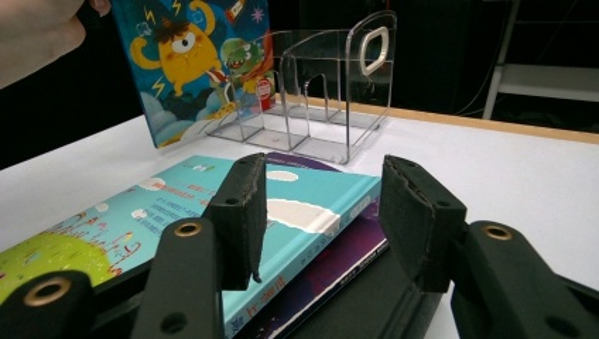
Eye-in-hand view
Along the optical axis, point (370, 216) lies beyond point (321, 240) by 4.7 centimeters.
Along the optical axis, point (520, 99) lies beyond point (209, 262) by 180.0 centimeters.
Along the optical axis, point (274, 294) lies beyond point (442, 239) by 6.6 centimeters.
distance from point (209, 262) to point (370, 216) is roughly 16.2 centimeters
